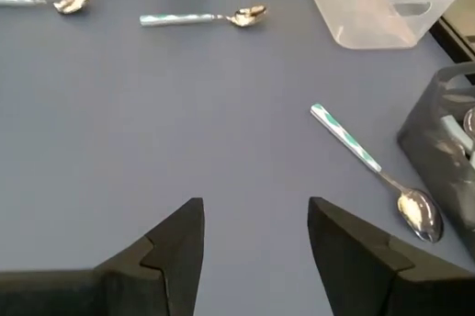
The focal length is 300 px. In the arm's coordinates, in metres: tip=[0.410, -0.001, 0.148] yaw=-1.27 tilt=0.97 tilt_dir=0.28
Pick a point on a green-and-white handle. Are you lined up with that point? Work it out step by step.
Green-and-white handle: at (319, 111)
Going straight down, the gripper lands at: (230, 303)
Offset right in the image ~ 0.098 m
Offset up in the image ~ 0.195 m
Image right, in the arm's axes = (cos(yaw), sin(yaw)) = (cos(-1.27), sin(-1.27)) = (0.296, -0.955)
Image up, in the arm's axes = (-sin(yaw), cos(yaw)) = (0.955, 0.296)
Move = offset right * image right + offset up * image up = 0.098 * (0.296, -0.955) + 0.195 * (0.955, 0.296) = (0.215, -0.036) m
Goal = tip + move = (0.410, -0.001) + (0.215, -0.036) = (0.625, -0.037) m
Distance to move = sqrt(0.215**2 + (-0.036)**2) = 0.218 m
Lined up (within 0.02 m)? 0.218 >= 0.02, so no
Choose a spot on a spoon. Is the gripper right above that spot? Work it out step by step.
Spoon: at (247, 16)
Going straight down, the gripper lands at: (230, 303)
Offset right in the image ~ 0.023 m
Offset up in the image ~ 0.365 m
Image right, in the arm's axes = (cos(yaw), sin(yaw)) = (cos(-1.27), sin(-1.27)) = (0.296, -0.955)
Image up, in the arm's axes = (-sin(yaw), cos(yaw)) = (0.955, 0.296)
Move = offset right * image right + offset up * image up = 0.023 * (0.296, -0.955) + 0.365 * (0.955, 0.296) = (0.355, 0.086) m
Goal = tip + move = (0.410, -0.001) + (0.355, 0.086) = (0.765, 0.085) m
Distance to move = sqrt(0.355**2 + 0.086**2) = 0.365 m
Lined up (within 0.02 m)? 0.365 >= 0.02, so no
